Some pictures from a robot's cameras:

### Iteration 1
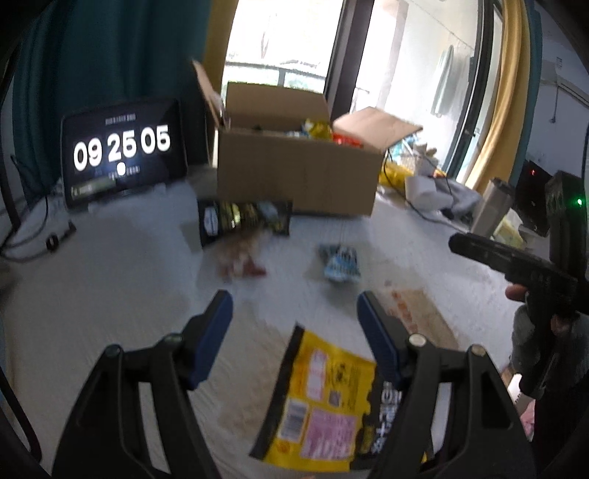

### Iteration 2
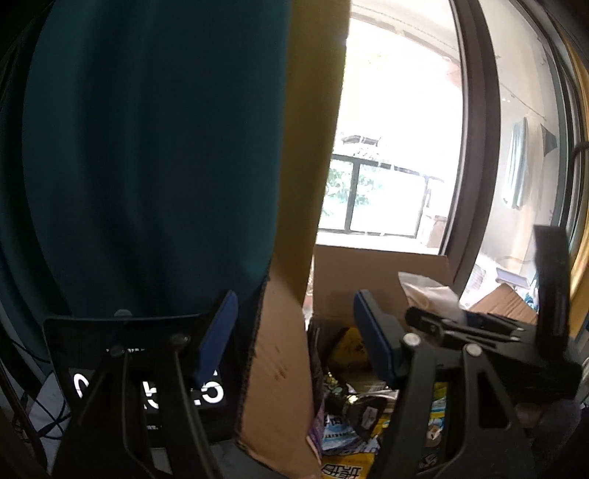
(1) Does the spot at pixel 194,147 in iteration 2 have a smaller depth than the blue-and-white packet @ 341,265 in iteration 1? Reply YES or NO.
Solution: YES.
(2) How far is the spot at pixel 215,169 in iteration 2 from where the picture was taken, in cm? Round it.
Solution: About 15 centimeters.
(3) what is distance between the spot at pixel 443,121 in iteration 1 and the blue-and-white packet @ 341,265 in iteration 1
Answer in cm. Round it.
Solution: About 185 centimeters.
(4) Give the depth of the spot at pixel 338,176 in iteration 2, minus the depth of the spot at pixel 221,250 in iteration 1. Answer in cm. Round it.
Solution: 149 centimeters.
